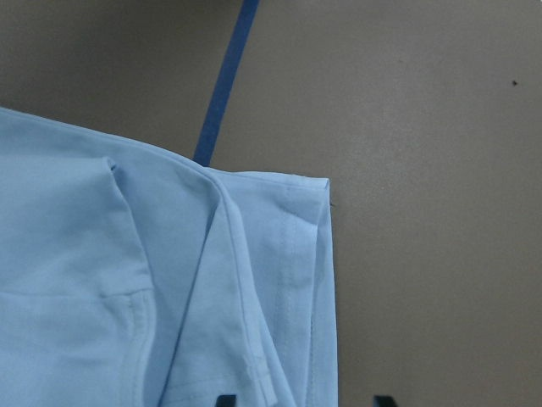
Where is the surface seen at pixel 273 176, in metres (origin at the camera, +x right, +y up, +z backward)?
(0.001, 0.014, -0.220)

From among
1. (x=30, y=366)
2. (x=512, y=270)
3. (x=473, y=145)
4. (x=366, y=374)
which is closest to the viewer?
(x=30, y=366)

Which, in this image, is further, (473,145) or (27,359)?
(473,145)

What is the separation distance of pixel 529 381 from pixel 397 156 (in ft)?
0.467

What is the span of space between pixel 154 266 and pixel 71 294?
4.0cm

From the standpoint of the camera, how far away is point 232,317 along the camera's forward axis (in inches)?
7.51

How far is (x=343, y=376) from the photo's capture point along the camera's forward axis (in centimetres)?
20.1

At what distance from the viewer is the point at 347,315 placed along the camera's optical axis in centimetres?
21.0

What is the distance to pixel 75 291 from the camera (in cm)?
19.0

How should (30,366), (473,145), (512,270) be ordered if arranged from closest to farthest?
(30,366)
(512,270)
(473,145)

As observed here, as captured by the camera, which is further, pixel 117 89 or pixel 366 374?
pixel 117 89

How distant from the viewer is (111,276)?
19.3 centimetres

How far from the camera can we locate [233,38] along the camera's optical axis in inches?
9.98

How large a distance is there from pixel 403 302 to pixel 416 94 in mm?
133

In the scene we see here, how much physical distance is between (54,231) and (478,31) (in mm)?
300

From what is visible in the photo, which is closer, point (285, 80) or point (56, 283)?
point (56, 283)

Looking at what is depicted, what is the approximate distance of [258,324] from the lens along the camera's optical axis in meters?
0.194

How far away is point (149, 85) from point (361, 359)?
19.8 cm

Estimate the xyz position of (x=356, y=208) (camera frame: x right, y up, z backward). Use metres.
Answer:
(0.050, -0.003, -0.229)

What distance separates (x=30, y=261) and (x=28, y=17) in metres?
0.158

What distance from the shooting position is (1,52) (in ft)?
0.771

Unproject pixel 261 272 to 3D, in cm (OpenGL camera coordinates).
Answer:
(-0.6, -3.8, -21.1)

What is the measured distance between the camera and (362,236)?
0.735 feet
